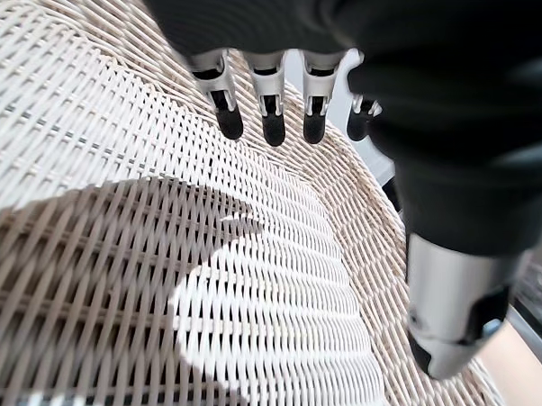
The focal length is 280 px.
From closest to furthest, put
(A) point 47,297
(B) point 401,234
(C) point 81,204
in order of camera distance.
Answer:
(A) point 47,297 → (C) point 81,204 → (B) point 401,234

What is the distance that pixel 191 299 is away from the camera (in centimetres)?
12.5

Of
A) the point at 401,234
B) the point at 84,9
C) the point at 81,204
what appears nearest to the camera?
the point at 81,204

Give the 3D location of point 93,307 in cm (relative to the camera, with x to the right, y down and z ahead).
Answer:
(-6.0, 3.6, 9.6)

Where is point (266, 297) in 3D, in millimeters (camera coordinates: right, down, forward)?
(-2, 54, 158)

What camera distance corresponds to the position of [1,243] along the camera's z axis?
0.090 m

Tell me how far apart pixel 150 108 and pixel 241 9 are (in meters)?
0.141

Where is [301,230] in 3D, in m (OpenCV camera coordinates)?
(0.025, 0.023, 0.228)

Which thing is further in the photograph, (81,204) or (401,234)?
(401,234)

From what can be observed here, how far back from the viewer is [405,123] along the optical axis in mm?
53

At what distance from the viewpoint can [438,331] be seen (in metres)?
0.067

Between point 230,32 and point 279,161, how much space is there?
20.1 centimetres

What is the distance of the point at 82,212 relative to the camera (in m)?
0.114

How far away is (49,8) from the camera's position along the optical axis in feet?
0.537

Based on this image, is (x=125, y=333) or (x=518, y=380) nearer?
(x=125, y=333)

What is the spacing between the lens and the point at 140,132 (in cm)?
16.5

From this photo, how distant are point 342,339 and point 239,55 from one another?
8.49 inches

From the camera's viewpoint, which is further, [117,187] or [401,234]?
[401,234]

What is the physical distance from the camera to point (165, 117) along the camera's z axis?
0.623ft

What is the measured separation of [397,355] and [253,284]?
4.81 inches

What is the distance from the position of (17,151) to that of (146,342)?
8.7 cm

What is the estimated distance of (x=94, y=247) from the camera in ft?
0.358

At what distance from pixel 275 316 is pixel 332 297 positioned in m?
0.065
